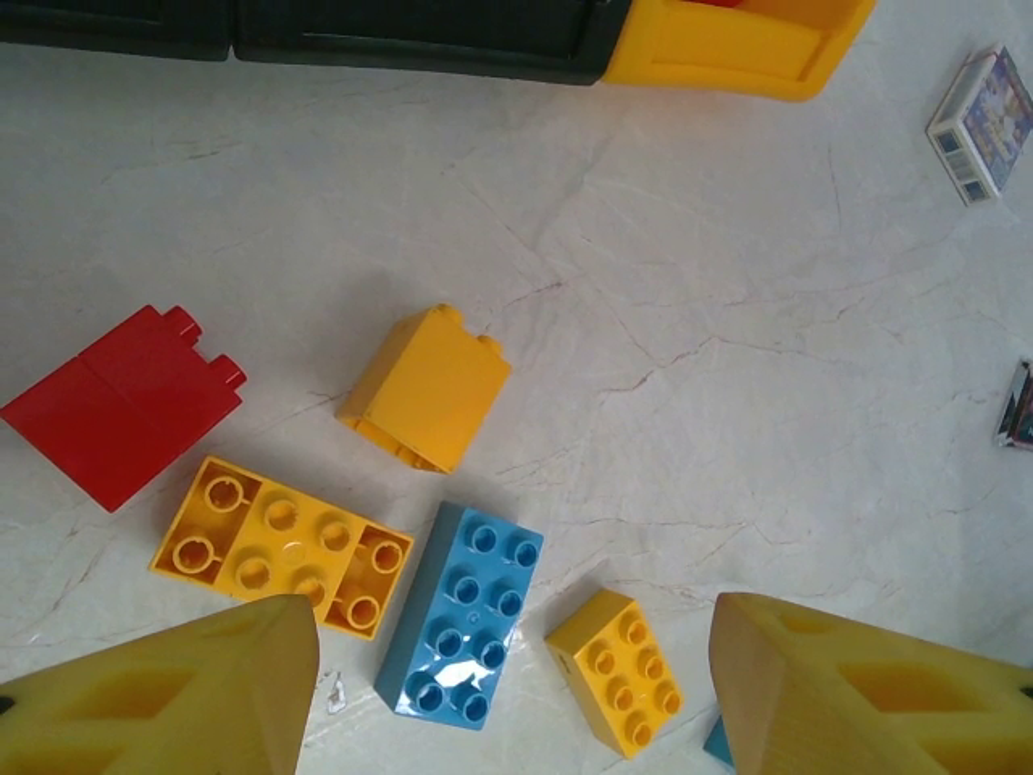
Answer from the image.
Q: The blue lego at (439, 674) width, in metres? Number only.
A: 0.035
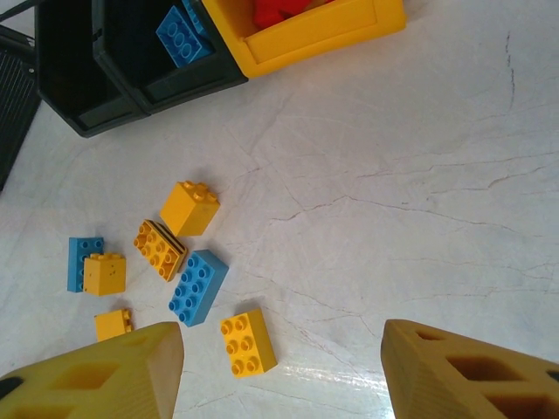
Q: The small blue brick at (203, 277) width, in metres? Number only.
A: 0.034
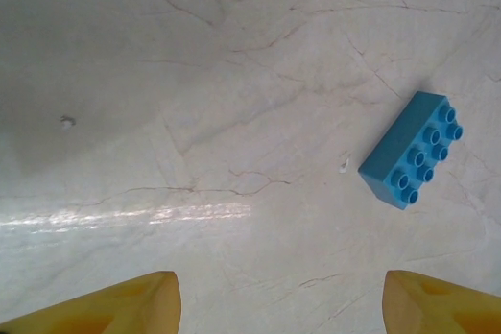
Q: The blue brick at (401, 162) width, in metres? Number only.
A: 0.035
